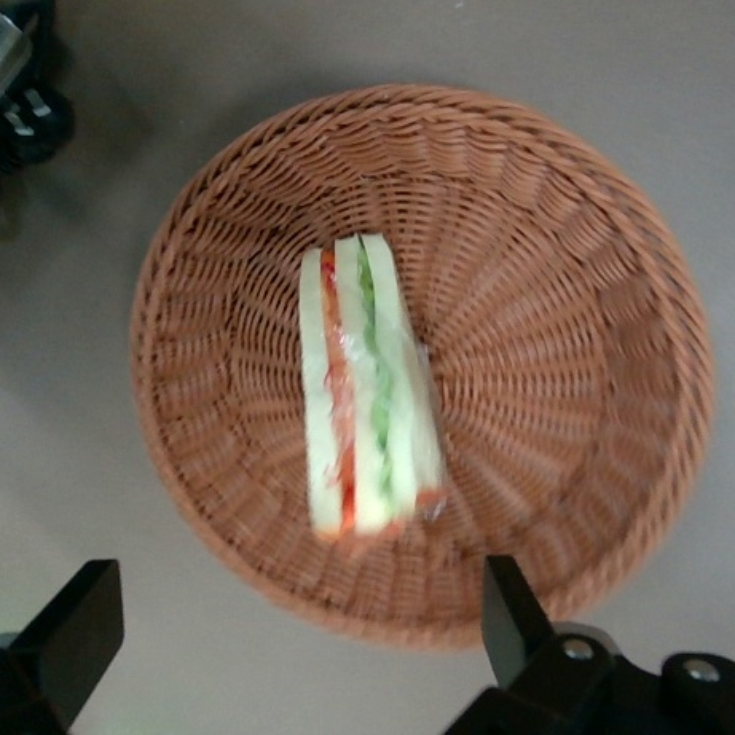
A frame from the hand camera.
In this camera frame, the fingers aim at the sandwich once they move up.
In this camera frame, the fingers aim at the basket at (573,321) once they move up.
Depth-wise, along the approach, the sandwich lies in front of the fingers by 4.4 inches.
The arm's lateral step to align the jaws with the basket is 4.4 inches right.
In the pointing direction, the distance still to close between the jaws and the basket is 6.7 inches.
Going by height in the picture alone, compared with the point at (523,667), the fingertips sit higher.
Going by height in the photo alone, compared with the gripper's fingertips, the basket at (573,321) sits higher.
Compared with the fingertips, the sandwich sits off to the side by 0.2 inches right.
